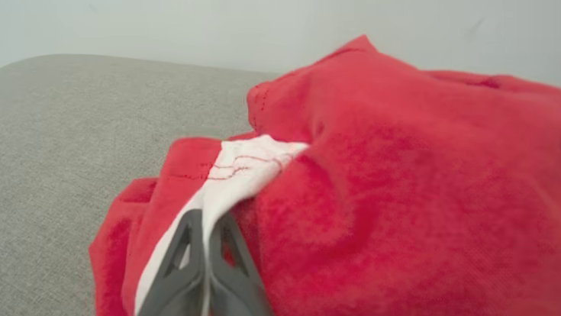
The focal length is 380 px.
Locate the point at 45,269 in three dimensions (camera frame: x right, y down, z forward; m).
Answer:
(-0.124, 0.058, 0.176)

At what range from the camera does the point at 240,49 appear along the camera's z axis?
1.902 ft

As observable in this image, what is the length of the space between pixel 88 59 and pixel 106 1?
0.22m

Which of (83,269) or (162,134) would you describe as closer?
(83,269)

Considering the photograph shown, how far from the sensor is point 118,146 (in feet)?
0.87

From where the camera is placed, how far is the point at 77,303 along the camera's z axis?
159mm

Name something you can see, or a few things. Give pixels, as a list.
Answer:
- garment (418,249)

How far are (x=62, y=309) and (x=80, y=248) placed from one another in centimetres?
3.8

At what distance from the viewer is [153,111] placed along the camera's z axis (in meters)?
0.31

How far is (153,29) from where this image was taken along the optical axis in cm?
62.7

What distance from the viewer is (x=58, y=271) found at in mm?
175

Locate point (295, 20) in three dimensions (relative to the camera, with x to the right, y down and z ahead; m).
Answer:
(0.017, -0.179, 0.527)

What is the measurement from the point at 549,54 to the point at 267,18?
322 mm

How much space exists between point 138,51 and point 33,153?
0.43 m

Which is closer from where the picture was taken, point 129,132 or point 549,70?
point 129,132

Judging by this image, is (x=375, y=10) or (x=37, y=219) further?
(x=375, y=10)

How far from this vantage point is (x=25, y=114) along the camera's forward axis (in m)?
0.34

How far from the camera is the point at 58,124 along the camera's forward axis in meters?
0.31
